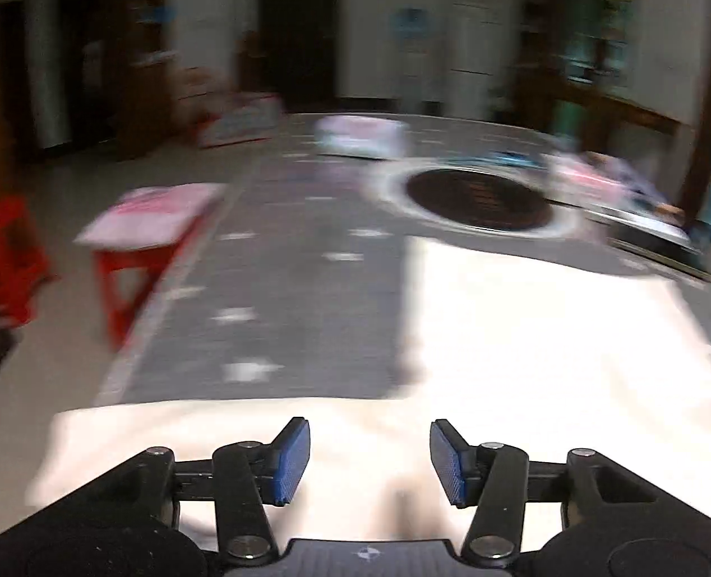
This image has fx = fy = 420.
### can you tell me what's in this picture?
a robot gripper hovers over a cream cloth spread on a table with a grey starry cover, with a round black panel, a tissue-like pack and some clutter further back and red stools off to the left.

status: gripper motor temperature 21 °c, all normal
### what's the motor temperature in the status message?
the gripper motor is at 21 °c.

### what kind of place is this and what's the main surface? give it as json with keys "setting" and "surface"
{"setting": "indoor room in a home", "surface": "table with a grey star-patterned cover"}

### does the red stool seen at (144, 263) sit closer to the lens than the point seen at (536, 336) does
Write 1 for yes and 0 for no.
0

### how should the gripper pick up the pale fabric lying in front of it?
pinch it gently at an edge or corner and lift slowly so it doesn't bunch up or drag the cover along.

